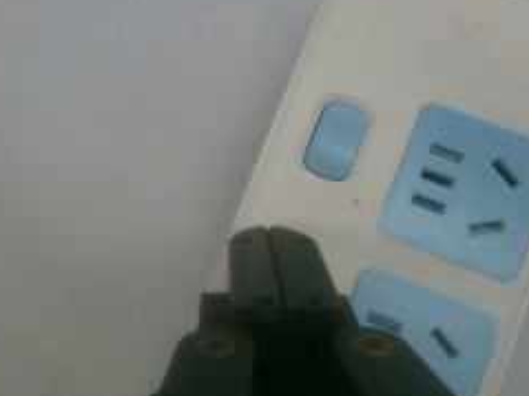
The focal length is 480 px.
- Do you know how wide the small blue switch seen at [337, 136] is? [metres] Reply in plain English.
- Close to 0.011 meters.
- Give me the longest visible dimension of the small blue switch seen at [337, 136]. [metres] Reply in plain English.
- Best guess, 0.018 meters.
